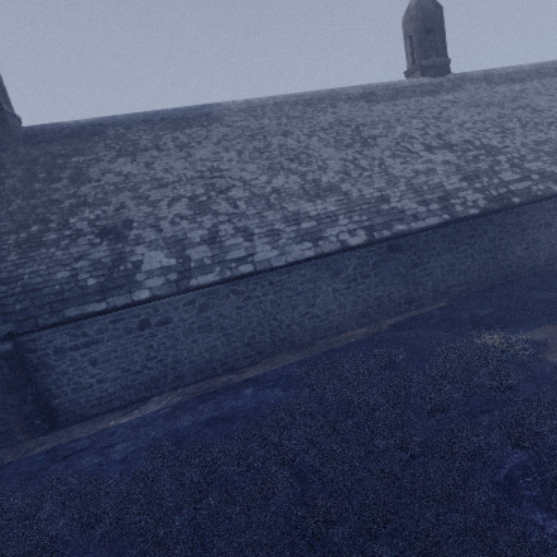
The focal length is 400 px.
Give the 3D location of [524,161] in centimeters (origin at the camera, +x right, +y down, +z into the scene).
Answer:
(1029, -485, 1638)

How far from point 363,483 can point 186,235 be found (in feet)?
31.5

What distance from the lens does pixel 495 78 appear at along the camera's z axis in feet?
69.0

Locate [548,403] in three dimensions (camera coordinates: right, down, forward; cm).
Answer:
(486, 224, 662)

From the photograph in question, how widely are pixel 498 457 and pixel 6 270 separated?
13.2 m

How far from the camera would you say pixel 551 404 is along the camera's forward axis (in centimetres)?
634

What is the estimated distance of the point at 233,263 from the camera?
12622 mm

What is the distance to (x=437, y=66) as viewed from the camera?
67.0 feet

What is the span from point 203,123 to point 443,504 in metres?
16.2

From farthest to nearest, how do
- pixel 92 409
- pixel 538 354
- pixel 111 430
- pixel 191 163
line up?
pixel 191 163
pixel 92 409
pixel 111 430
pixel 538 354

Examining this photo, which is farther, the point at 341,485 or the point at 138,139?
the point at 138,139

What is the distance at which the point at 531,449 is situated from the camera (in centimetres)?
557

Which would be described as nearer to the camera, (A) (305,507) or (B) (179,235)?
(A) (305,507)

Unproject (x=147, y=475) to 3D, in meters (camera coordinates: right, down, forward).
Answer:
(-2.36, 3.61, 7.33)

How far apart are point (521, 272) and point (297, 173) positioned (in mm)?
9596

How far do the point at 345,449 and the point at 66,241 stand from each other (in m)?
10.6

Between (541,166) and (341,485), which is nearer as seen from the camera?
(341,485)

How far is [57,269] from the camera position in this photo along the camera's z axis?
40.6 ft

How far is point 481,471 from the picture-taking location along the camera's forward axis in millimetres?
5801

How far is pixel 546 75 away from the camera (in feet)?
70.8

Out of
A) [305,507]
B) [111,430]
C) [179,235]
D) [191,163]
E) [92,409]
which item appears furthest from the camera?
[191,163]

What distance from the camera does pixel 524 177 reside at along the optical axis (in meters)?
15.6

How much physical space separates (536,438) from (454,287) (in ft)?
30.2
